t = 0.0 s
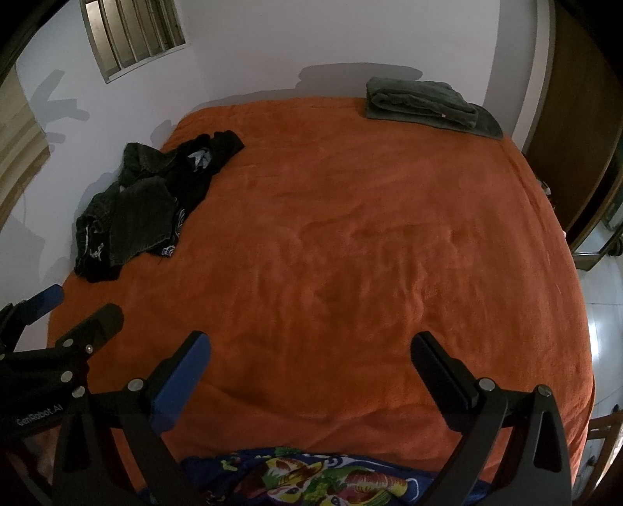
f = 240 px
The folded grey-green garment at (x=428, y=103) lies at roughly 55.9 cm from the camera.
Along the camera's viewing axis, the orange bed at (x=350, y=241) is 43.2 cm out.
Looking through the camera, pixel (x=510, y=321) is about 30.4 cm away.
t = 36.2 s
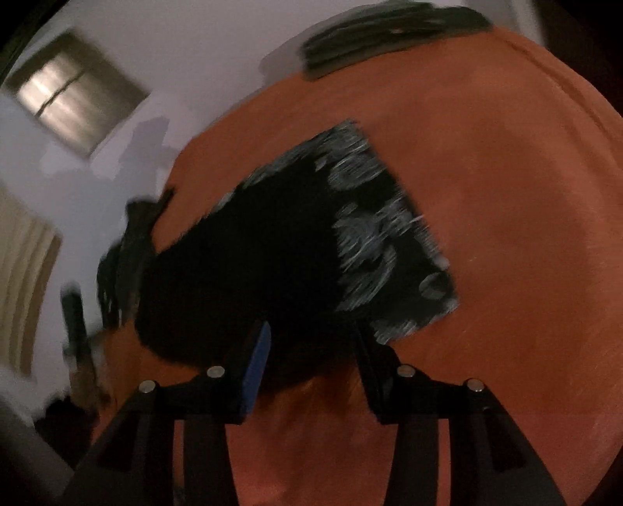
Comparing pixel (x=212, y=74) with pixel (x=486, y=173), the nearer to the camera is pixel (x=486, y=173).
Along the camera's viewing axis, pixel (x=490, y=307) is 13.2 cm out.
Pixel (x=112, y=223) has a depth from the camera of 66.6 cm.
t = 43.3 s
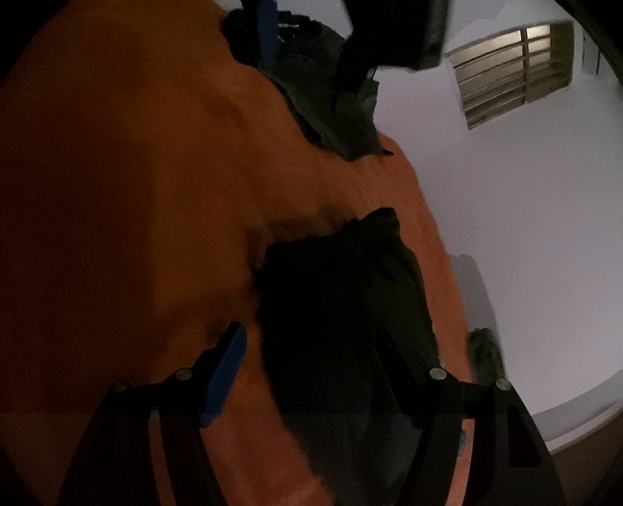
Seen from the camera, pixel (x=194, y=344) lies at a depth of 9.8 cm.
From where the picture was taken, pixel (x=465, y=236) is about 89.2 cm away.
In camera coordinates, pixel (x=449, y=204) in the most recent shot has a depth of 94.4 cm.
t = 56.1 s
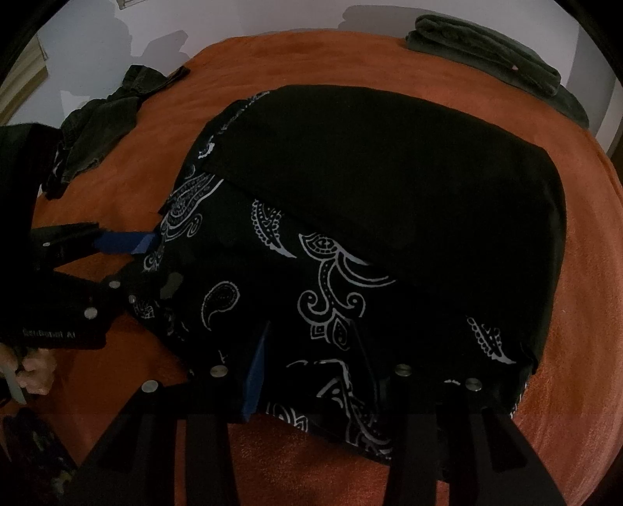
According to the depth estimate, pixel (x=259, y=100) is 16.5 cm from the camera.
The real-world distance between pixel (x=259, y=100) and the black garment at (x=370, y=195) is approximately 13.3 cm.
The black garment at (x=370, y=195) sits 11.8 cm from the camera.
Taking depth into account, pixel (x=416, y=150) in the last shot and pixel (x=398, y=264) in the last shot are 7.0 cm apart.
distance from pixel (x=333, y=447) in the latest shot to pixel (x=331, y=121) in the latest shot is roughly 19.1 cm
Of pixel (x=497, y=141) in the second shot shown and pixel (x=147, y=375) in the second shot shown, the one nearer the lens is pixel (x=497, y=141) in the second shot shown.
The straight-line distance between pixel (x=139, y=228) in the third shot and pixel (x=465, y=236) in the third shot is 111.0 cm.
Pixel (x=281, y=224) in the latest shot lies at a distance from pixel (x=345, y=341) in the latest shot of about 6.8 cm.
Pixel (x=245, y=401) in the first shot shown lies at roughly 30.3 cm from the camera.
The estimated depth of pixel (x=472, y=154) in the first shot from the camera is 52.4 cm.
